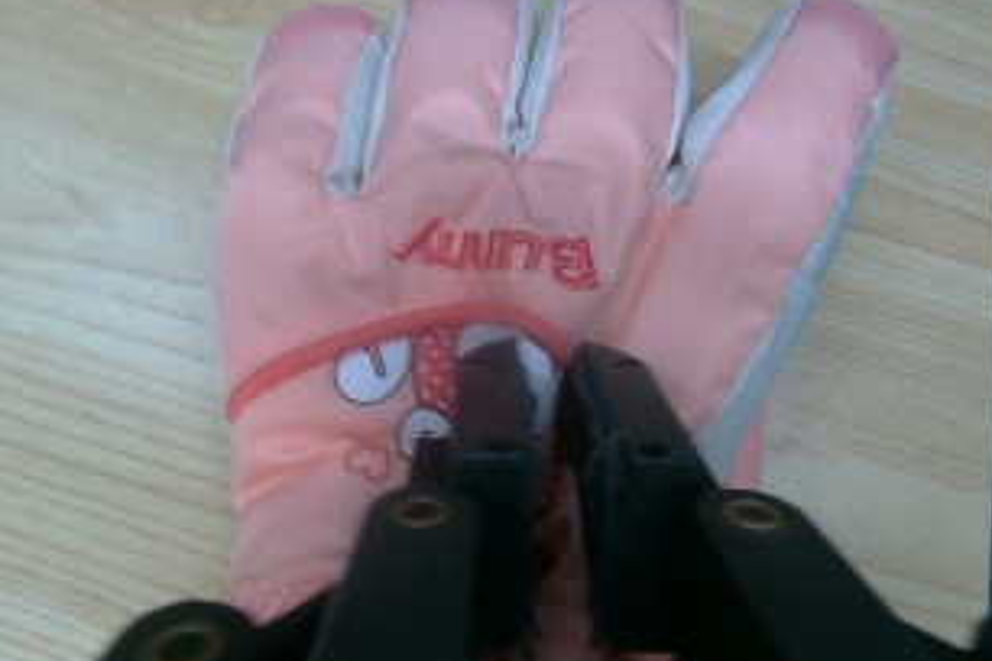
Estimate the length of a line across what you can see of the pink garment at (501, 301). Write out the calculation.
Actual size ~ 9.4 cm
Edge pixels: (218, 301), (812, 301)
Size in pixels = 812 - 218 = 594 px
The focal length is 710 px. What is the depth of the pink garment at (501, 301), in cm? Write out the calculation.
Distance from the camera = focal length * actual size / size in pixels = 710 * 9.4 / 594 = 11.2 cm
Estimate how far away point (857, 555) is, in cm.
13.3
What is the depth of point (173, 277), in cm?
13.6
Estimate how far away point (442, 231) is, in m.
0.10
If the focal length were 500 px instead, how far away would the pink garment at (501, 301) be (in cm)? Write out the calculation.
Distance from the camera = focal length * actual size / size in pixels = 500 * 9.4 / 594 = 7.9 cm
